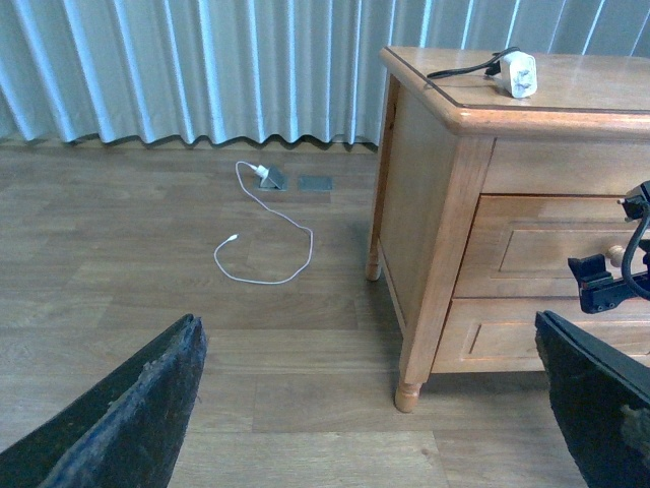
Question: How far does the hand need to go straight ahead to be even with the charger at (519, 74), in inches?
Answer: 14.0 inches.

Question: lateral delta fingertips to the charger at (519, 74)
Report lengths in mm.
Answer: 185 millimeters right.

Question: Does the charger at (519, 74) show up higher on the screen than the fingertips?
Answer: Yes.

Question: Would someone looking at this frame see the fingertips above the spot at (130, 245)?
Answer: No.

